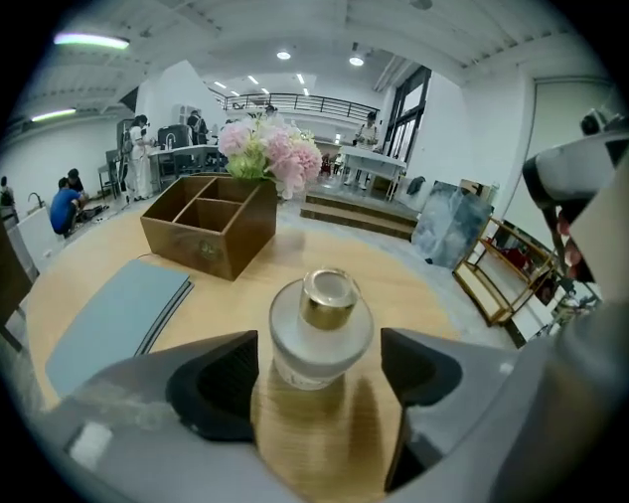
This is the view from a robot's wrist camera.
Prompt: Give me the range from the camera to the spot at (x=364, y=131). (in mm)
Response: Depth: 2339 mm.

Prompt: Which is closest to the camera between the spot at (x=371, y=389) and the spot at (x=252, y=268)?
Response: the spot at (x=371, y=389)

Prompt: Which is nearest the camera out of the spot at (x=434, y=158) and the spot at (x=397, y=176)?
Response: It looks like the spot at (x=434, y=158) is nearer.

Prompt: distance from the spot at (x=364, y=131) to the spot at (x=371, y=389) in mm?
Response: roughly 3406 mm

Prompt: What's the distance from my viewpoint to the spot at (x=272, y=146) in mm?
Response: 145 mm, roughly.

